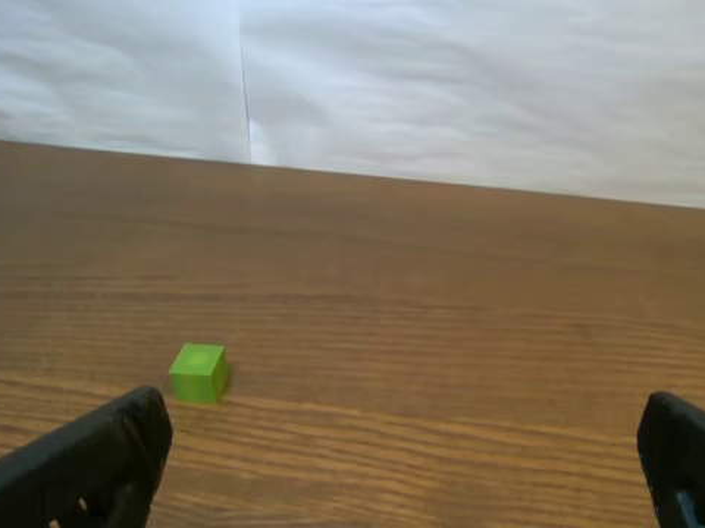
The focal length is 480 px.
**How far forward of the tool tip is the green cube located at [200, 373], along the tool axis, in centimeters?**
15.4 centimeters

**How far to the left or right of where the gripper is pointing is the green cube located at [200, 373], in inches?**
Left 5.0 inches

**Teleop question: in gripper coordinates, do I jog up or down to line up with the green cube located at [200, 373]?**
Down

